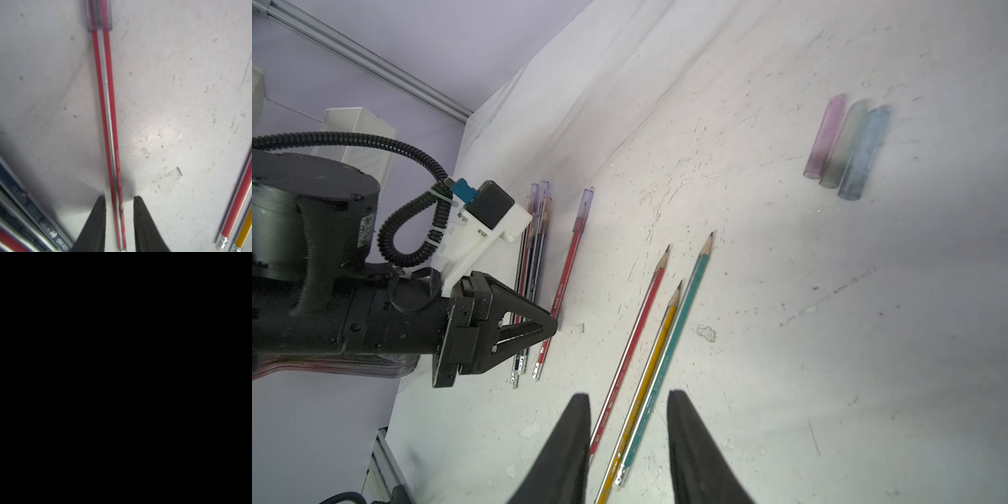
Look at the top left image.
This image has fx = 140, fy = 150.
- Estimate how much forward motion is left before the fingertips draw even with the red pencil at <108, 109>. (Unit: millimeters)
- 8 mm.
